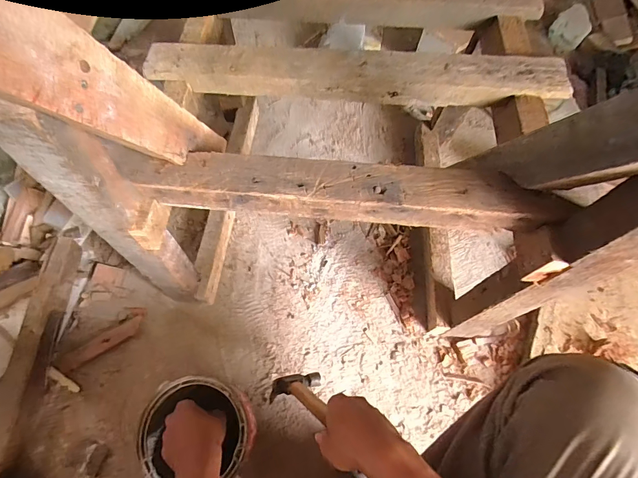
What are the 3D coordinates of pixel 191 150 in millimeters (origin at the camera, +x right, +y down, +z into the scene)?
(-159, -110, 445)

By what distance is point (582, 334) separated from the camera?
2.354 ft

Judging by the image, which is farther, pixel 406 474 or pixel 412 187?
pixel 412 187

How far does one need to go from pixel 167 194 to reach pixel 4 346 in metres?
0.526

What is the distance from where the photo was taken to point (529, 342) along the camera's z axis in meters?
0.717

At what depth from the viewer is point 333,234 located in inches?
31.85

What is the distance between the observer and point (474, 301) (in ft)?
1.960

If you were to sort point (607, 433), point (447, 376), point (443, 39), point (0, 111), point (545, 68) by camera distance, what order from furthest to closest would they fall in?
point (443, 39) > point (447, 376) > point (545, 68) > point (607, 433) > point (0, 111)

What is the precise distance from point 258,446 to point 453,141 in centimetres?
78.2

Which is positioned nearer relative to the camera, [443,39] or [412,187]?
[412,187]

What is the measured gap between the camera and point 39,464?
55.6 cm

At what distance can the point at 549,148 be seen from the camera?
36.9 centimetres

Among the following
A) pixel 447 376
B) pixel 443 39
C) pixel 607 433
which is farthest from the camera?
pixel 443 39

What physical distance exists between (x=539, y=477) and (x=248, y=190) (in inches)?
14.83

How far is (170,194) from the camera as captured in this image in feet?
1.390

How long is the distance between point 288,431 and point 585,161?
1.866ft

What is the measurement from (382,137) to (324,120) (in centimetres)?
15.1

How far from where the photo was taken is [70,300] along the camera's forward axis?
68.5 cm

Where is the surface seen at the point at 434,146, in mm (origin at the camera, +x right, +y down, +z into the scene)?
(255, -206, 852)

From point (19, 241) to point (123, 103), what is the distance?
63.8 cm

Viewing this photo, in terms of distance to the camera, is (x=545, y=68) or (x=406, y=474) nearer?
(x=406, y=474)

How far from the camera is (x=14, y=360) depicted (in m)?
0.579

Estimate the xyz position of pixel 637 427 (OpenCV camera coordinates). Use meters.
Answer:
(0.241, 0.144, 0.306)
